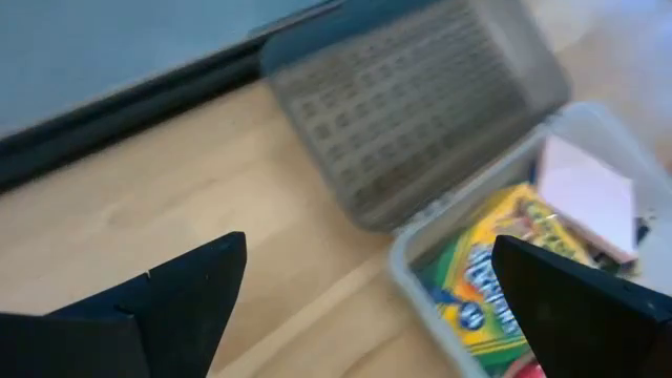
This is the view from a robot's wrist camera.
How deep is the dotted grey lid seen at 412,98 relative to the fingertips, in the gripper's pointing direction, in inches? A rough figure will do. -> I'd say 7 in.
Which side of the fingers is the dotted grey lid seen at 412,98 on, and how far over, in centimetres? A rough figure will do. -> It comes to 4 cm right.
